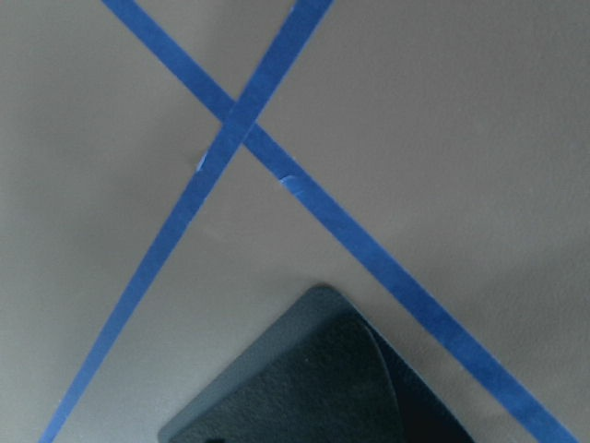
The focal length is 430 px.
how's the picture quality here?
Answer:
dim and a bit soft
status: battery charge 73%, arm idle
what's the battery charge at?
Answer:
73%
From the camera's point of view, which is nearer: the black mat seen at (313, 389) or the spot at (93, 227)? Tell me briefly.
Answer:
Going with the black mat seen at (313, 389).
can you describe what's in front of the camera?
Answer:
it's a plain greyish surface with two strips of blue tape crossing each other in the upper left part of the view. at the bottom there's a dark, flat-looking object with a rounded corner pointing up.
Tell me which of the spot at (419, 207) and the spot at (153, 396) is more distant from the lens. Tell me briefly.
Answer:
The spot at (153, 396) is farther.
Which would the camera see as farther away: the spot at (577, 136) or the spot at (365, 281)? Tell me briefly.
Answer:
It's the spot at (365, 281).
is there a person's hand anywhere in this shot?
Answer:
no, there's no hand in view.
